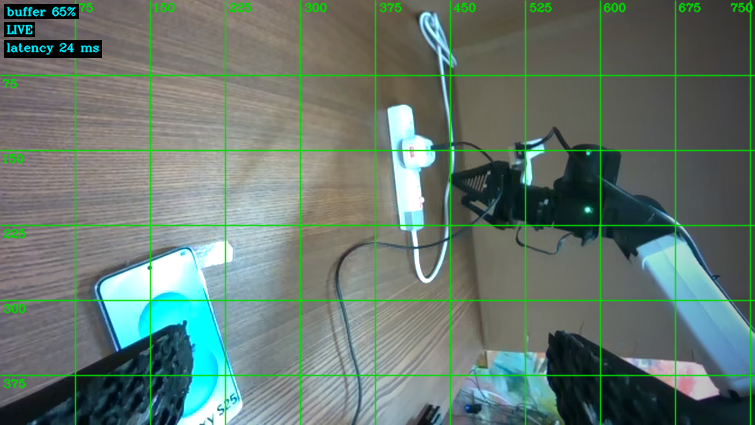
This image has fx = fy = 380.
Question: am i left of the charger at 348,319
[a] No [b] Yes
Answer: [a]

